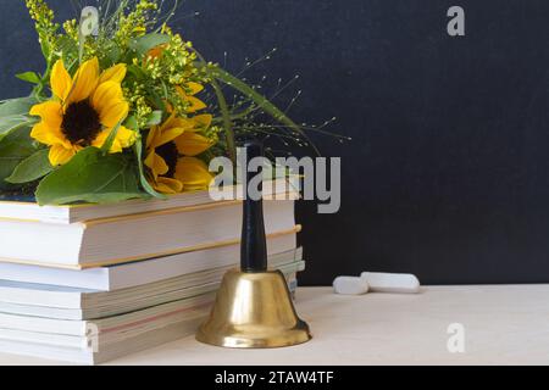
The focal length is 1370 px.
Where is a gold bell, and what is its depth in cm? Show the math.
Position in the image: (253, 294)
Opposite edges: (253, 143), (253, 347)
Apparent span = 347 - 143 = 204 px
Actual span: about 14.5 cm
Distance = focal length * actual span / apparent span = 1370 * 14.5 / 204 = 97.4 cm
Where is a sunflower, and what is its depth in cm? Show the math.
Position in the image: (82, 111)
Opposite edges: (49, 159), (125, 66)
Apparent span = sqrt((125 - 49)^2 + (159 - 66)^2) = 120 px
Actual span: about 8.5 cm
Distance = focal length * actual span / apparent span = 1370 * 8.5 / 120 = 97.0 cm
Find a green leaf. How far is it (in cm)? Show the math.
Position in the image: (255, 98)
Opposite edges: (199, 62), (319, 151)
Apparent span = sqrt((319 - 199)^2 + (151 - 62)^2) = 149 px
Actual span: about 11.2 cm
Distance = focal length * actual span / apparent span = 1370 * 11.2 / 149 = 103.0 cm
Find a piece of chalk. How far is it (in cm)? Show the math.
Position in the image: (391, 282)
Opposite edges: (360, 277), (419, 285)
Apparent span = sqrt((419 - 360)^2 + (285 - 277)^2) = 60 px
Actual span: about 5.0 cm
Distance = focal length * actual span / apparent span = 1370 * 5.0 / 60 = 114.2 cm
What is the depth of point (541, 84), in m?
1.18
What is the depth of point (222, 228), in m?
1.02
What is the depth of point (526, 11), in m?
1.17
